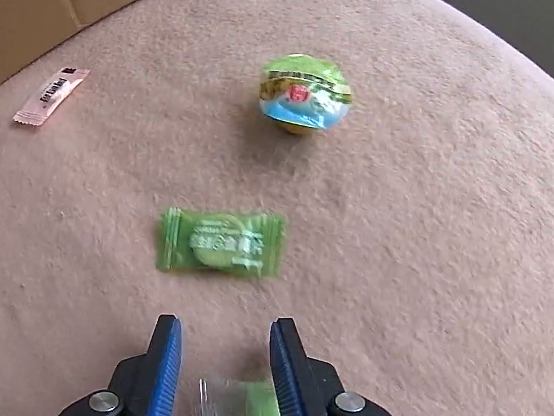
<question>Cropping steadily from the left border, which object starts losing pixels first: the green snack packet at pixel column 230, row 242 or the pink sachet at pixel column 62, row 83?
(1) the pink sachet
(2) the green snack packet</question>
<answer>1</answer>
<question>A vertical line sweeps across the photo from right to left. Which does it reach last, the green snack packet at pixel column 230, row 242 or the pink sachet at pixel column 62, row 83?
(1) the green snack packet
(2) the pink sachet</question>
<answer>2</answer>
